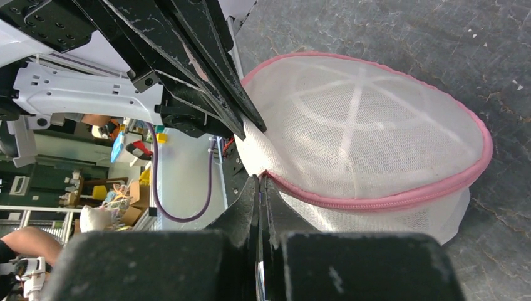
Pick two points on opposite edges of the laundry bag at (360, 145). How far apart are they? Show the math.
Physical size ~ 12.2 cm
Edges: (245, 132), (488, 161)
Size in pixels = sqrt((488 - 245)**2 + (161 - 132)**2) = 245 px
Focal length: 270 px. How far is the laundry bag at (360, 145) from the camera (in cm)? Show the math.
Distance from the camera = focal length * physical size / size in pixels = 270 * 12.2 / 245 = 13.4 cm
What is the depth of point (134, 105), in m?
0.403
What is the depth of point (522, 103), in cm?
19.8
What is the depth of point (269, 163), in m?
0.144
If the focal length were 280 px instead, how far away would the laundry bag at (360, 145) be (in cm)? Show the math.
Distance from the camera = focal length * physical size / size in pixels = 280 * 12.2 / 245 = 13.9 cm
